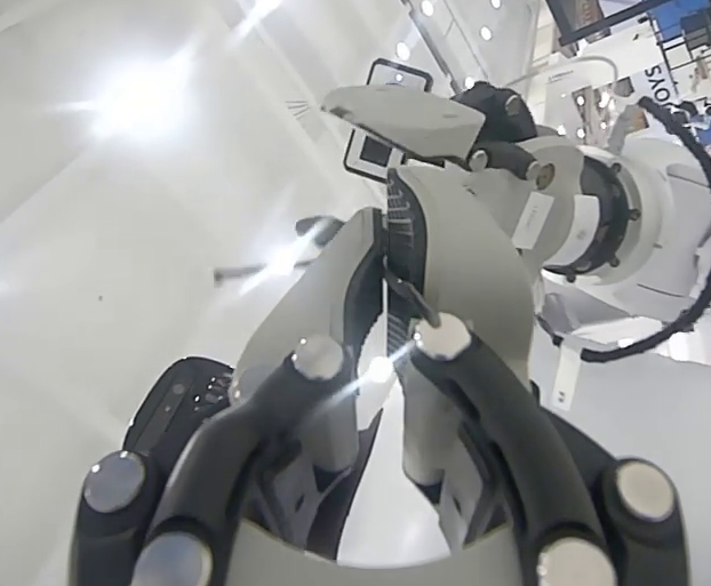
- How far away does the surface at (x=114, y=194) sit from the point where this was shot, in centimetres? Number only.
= 353.9
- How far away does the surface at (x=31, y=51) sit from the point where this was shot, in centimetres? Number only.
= 320.6
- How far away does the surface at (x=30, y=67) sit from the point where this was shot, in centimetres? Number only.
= 319.6
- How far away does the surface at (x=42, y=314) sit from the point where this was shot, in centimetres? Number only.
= 322.1
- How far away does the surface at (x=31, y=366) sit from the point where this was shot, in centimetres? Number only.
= 317.2
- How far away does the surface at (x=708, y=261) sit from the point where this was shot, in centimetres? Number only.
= 30.3
